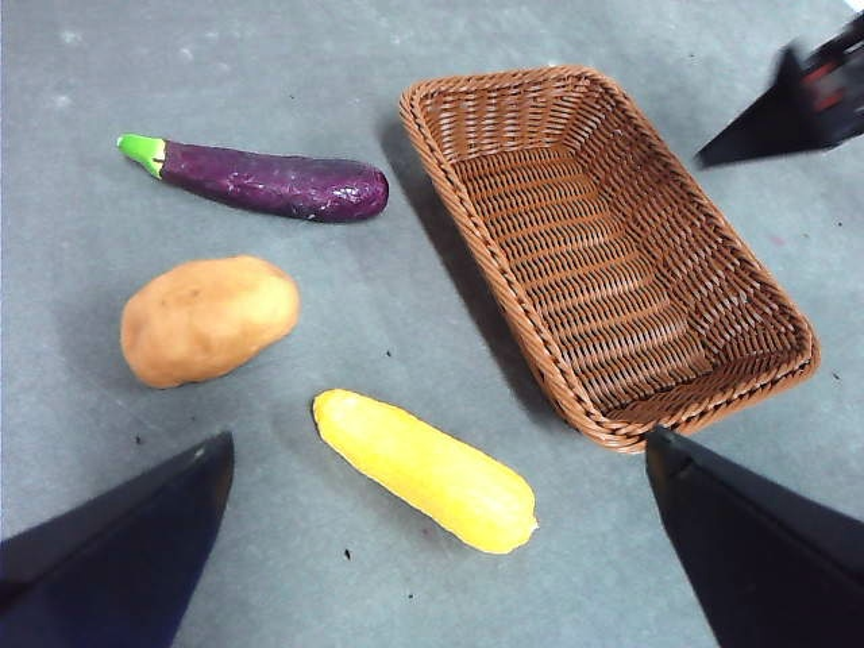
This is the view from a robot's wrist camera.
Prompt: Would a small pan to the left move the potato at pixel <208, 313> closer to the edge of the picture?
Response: no

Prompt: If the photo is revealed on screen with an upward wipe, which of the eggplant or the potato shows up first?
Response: the potato

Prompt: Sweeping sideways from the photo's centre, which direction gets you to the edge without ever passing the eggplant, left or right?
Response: right

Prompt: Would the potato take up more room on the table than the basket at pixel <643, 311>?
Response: no

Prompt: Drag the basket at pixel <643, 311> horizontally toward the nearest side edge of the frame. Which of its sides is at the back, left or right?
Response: left

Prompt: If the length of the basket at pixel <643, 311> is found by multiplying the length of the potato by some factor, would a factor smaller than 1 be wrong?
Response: yes

